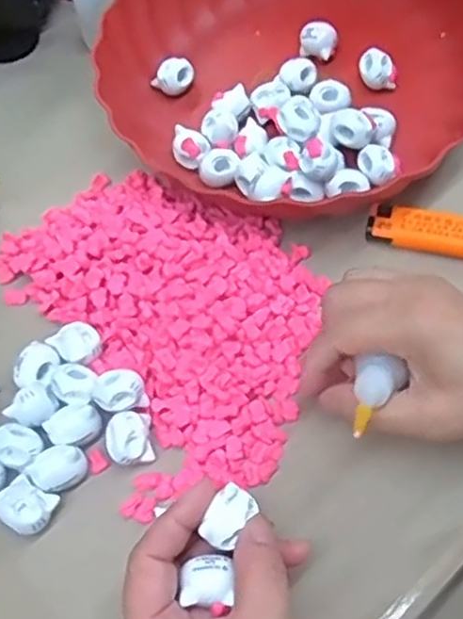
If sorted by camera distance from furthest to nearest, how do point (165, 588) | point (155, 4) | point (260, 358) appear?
point (155, 4) → point (260, 358) → point (165, 588)

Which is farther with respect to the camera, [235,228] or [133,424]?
[235,228]

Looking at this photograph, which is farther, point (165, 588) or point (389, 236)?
point (389, 236)

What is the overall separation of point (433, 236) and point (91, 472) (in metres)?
0.224

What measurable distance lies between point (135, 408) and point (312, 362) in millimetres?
95

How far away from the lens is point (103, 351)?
0.367 m

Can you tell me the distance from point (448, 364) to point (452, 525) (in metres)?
0.090

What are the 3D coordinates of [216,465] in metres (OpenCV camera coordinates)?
(-0.007, 0.077, 0.335)

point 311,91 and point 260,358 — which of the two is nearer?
point 260,358

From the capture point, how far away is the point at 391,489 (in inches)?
13.05

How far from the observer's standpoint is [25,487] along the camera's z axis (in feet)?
1.087

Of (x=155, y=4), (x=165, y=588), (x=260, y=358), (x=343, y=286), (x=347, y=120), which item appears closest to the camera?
(x=165, y=588)

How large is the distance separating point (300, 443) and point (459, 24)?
305 mm

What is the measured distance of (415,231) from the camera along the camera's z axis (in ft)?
1.261

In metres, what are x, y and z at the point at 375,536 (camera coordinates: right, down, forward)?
(0.070, 0.111, 0.323)

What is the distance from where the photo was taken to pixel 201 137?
16.89 inches

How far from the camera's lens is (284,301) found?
0.371 metres

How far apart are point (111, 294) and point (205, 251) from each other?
0.056 m

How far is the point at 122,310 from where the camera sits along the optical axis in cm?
37.0

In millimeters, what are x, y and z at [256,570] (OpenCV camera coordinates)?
(10, 103, 266)

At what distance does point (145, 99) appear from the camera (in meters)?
0.462

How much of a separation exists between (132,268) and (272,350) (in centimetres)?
8.8

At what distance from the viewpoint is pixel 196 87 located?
0.480 m
